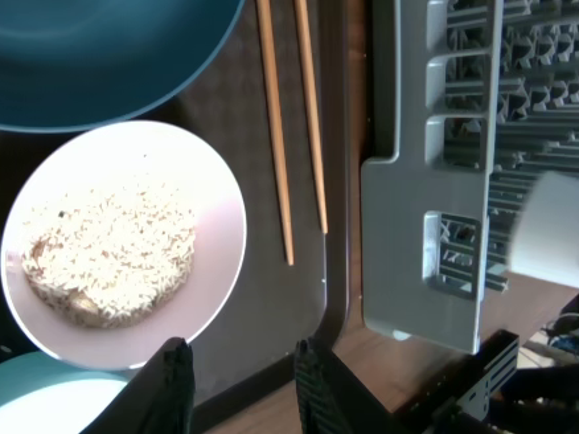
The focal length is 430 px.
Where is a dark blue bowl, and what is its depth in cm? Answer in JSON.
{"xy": [29, 49], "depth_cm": 19.9}
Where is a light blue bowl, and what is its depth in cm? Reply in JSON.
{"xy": [35, 398], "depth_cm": 17.0}
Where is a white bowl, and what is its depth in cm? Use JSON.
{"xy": [140, 146], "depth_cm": 20.9}
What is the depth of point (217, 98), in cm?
26.7
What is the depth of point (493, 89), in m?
0.268
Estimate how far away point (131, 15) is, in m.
0.219
